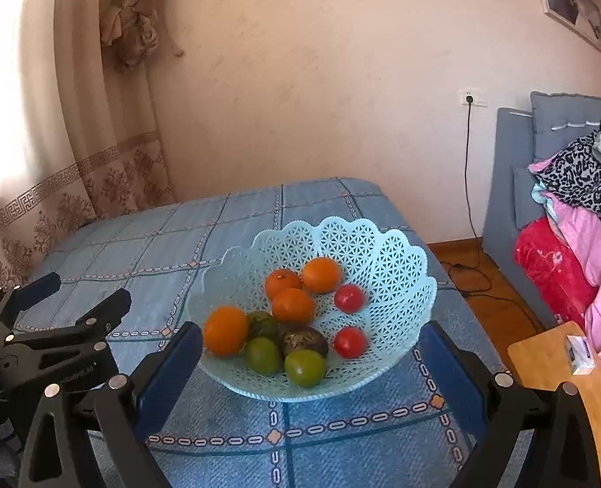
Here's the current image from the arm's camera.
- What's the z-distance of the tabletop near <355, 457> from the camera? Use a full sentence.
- From where the picture was taken, the tabletop near <355, 457> is about 13.5 cm away.
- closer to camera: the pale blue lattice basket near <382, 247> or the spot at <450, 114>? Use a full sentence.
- From the camera's viewpoint, the closer of the pale blue lattice basket near <382, 247> and the spot at <450, 114> is the pale blue lattice basket near <382, 247>.
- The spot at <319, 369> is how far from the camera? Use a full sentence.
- Looking through the camera, the spot at <319, 369> is about 17.0 cm away.
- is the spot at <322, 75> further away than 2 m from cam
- No.
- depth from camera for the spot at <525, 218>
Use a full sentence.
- The distance from the camera to the spot at <525, 218> is 99.2 cm.
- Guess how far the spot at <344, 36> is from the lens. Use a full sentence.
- The spot at <344, 36> appears at a camera distance of 90.0 cm.
